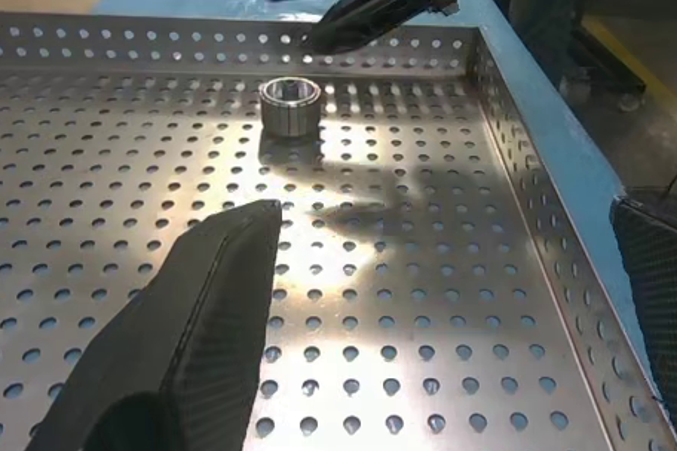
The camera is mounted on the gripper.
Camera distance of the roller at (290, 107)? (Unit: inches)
About 12.8 in
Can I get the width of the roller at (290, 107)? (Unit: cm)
About 3.3 cm
